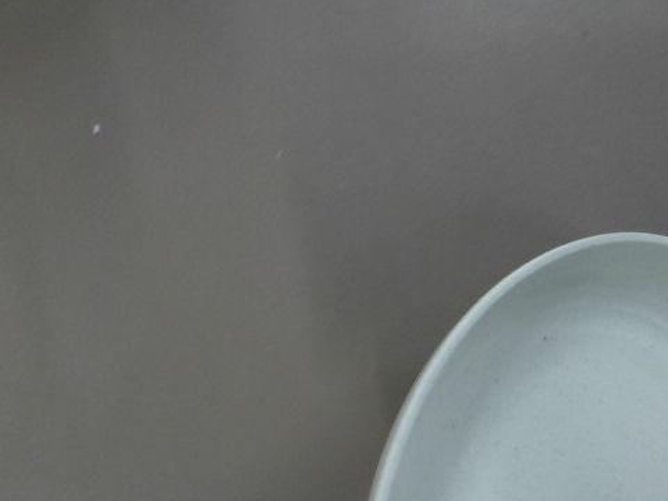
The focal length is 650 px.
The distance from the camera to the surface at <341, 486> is 0.203 meters.
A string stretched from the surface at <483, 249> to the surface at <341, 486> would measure 0.092 meters.
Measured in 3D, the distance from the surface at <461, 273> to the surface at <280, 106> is 0.083 meters.
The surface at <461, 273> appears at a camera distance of 0.221 meters.
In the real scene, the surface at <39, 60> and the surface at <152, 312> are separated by 0.088 meters, point to point.
